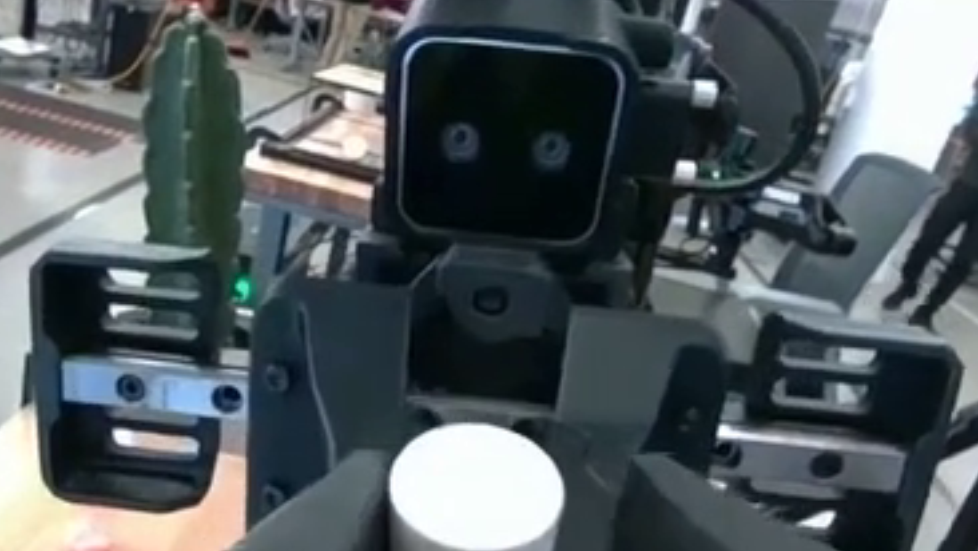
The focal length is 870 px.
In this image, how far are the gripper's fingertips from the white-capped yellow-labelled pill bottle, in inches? 0.5 inches
